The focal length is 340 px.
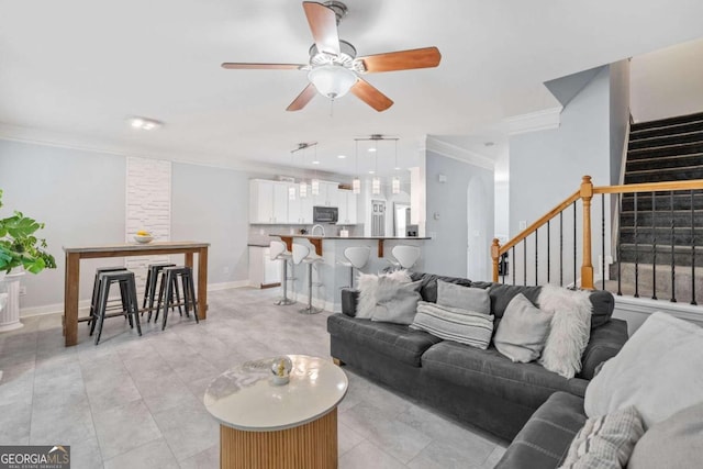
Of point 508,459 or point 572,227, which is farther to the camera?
point 572,227

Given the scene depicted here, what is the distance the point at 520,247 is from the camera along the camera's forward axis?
14.6 feet

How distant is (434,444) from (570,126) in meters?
3.66

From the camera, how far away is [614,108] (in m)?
3.86

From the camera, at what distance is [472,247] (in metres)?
7.06

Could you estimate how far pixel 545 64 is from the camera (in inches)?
106

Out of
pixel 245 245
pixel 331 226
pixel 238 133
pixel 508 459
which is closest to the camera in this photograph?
pixel 508 459

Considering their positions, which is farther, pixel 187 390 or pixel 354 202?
pixel 354 202

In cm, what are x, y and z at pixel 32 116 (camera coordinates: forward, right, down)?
(405, -380, -140)

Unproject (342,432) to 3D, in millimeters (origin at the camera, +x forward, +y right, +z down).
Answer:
(2031, -56, 1182)

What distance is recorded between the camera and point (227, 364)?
302 centimetres

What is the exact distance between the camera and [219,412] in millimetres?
1458

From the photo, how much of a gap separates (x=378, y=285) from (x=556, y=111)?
2931 millimetres

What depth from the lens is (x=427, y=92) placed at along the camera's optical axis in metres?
3.29

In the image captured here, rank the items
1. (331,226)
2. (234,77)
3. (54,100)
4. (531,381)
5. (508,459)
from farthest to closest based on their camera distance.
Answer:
(331,226) > (54,100) > (234,77) > (531,381) > (508,459)

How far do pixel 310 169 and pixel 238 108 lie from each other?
3.92 metres

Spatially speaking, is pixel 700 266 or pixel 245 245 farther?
pixel 245 245

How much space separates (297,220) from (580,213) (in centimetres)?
524

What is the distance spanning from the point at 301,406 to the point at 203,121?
3.86m

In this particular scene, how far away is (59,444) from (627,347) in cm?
294

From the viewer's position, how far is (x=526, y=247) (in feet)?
13.9

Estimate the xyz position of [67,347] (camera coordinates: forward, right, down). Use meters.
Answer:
(3.39, -2.84, 1.13)

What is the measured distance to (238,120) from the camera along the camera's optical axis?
4207mm
